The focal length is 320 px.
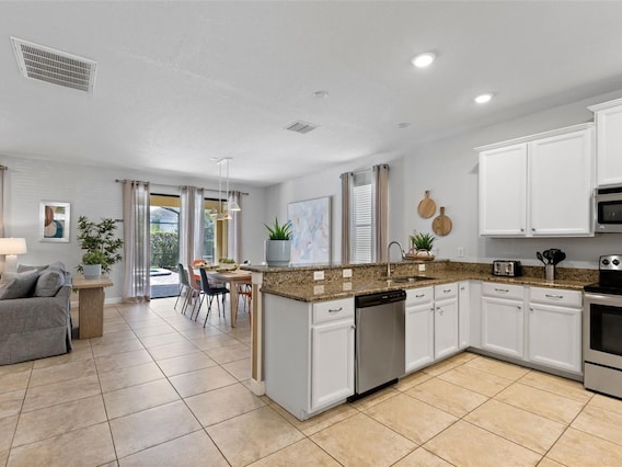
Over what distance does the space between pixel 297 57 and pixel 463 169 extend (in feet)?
8.86

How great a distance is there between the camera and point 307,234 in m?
7.09

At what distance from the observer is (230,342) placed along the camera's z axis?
3962mm

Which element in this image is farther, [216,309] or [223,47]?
[216,309]

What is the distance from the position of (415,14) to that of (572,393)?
124 inches

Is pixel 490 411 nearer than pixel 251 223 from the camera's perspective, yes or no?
Yes

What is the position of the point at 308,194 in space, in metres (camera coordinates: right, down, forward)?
(-0.06, -0.86, 7.09)

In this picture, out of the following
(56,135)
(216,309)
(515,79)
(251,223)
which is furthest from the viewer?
(251,223)

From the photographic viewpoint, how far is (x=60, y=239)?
19.5 ft

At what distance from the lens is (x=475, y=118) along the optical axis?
372cm

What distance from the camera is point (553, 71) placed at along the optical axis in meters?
2.70

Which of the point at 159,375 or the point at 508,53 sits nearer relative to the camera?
the point at 508,53

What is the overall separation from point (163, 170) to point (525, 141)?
6.17 metres

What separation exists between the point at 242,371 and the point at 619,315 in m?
3.23

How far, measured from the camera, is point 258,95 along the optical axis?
321cm

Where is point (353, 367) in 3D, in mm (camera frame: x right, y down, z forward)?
(322, 1024, 2435)

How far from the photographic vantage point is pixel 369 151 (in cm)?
522

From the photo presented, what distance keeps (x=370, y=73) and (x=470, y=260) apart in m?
2.62

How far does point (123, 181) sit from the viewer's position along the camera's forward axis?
649 cm

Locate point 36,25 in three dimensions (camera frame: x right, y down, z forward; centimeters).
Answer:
(-183, -139, 215)

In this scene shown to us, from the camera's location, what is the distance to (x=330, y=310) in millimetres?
2298

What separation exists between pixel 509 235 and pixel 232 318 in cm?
370

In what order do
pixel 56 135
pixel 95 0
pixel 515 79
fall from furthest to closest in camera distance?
pixel 56 135 > pixel 515 79 > pixel 95 0
